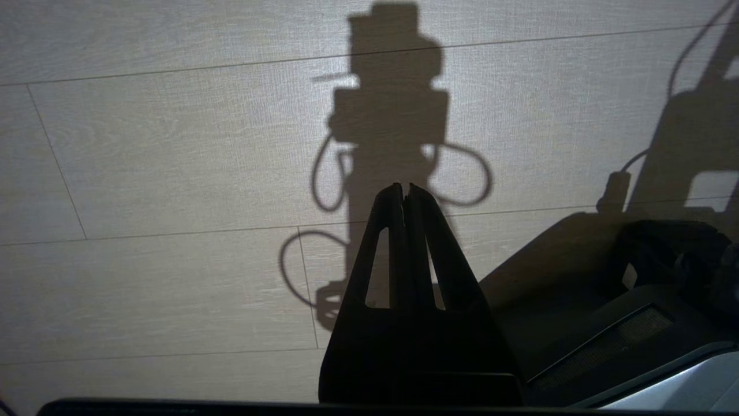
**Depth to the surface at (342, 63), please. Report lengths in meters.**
0.415

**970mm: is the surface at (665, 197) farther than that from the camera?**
No

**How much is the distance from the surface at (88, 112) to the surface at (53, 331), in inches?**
13.7

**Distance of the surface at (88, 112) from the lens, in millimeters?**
440

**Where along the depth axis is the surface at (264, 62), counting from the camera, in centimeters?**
41.6

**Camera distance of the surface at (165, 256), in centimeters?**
50.5

